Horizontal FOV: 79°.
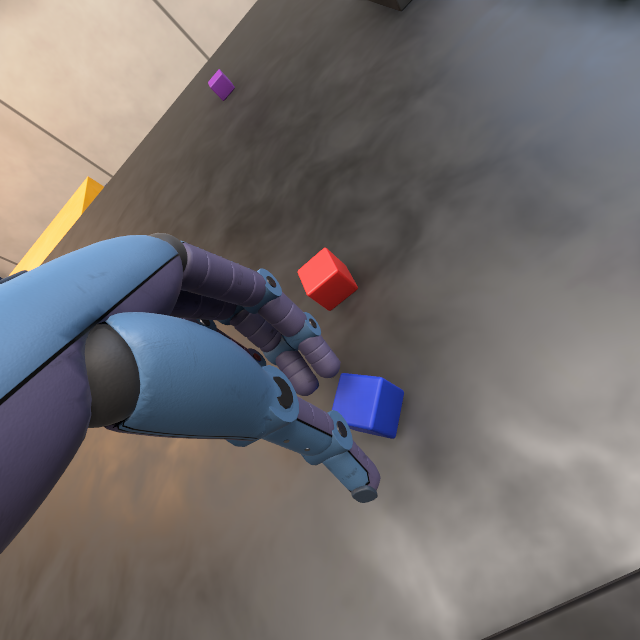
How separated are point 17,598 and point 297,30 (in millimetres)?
753

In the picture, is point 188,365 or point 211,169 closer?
point 188,365

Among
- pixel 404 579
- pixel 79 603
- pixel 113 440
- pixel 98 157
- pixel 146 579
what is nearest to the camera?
pixel 404 579

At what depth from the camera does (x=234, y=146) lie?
1.677 ft

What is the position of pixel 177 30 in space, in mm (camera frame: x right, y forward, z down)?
(-491, 1325, -997)

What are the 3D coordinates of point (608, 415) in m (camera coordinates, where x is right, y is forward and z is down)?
(0.120, 0.160, 0.040)

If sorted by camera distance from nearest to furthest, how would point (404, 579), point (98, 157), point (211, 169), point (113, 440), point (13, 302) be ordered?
point (13, 302)
point (404, 579)
point (113, 440)
point (211, 169)
point (98, 157)

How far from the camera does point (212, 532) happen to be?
265mm

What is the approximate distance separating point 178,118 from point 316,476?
28.87 inches

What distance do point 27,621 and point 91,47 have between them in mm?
1585

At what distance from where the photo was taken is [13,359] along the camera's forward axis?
63 mm

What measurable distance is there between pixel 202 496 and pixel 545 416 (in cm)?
23.5

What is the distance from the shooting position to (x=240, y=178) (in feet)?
1.513

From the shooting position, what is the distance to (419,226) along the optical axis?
26.3 centimetres

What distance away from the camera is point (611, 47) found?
22.9 cm

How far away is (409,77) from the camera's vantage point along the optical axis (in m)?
0.339

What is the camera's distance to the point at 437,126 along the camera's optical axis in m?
0.292

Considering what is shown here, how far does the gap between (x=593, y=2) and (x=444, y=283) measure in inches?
8.35

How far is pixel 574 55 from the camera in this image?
243mm

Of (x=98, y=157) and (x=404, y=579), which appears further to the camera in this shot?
(x=98, y=157)

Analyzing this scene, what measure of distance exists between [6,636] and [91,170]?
5.235ft

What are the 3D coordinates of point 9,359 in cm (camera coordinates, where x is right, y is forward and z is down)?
(-5.1, 6.3, 0.6)

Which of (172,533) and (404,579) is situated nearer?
(404,579)
